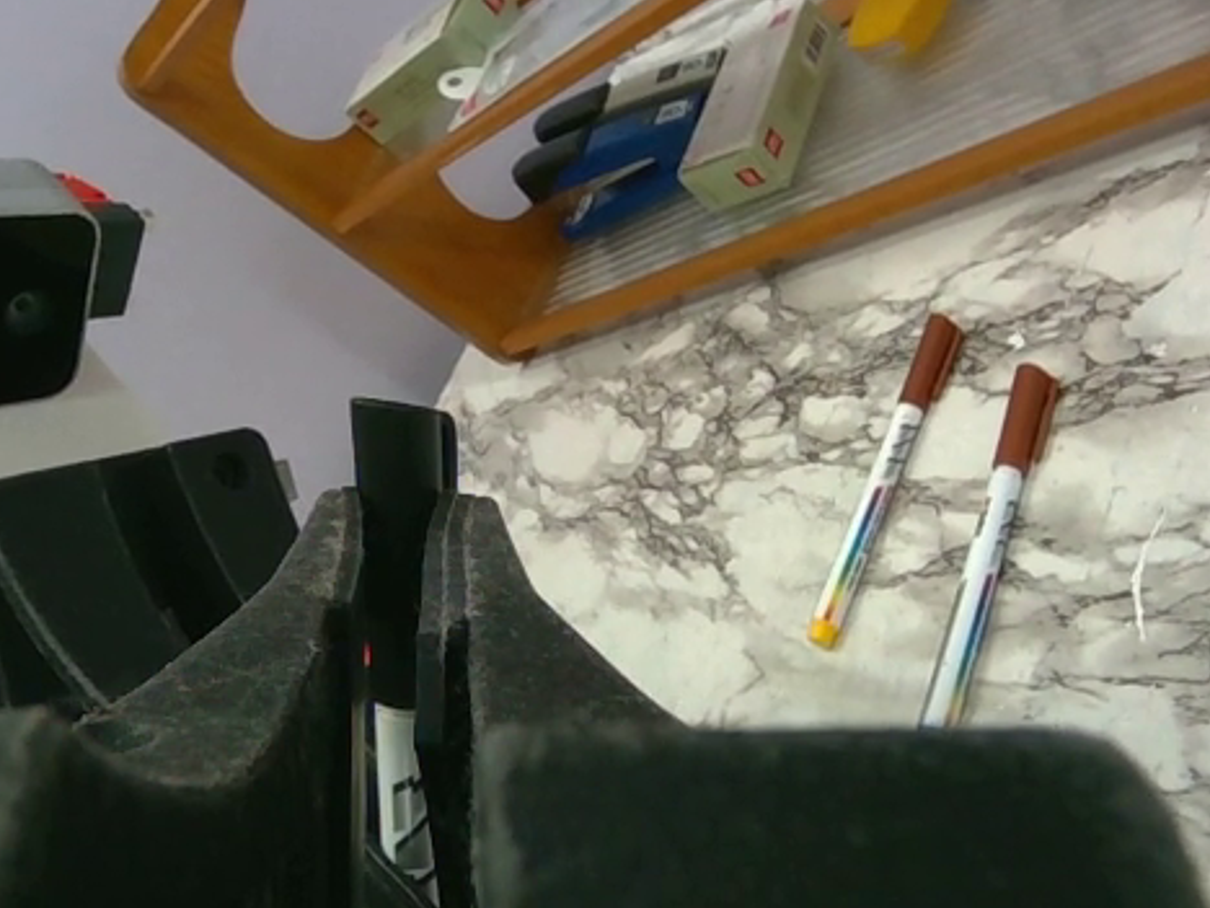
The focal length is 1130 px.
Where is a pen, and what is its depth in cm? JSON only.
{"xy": [937, 345], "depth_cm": 43.9}
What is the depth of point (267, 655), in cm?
9.0
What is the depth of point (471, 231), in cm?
72.7
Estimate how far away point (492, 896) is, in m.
0.03
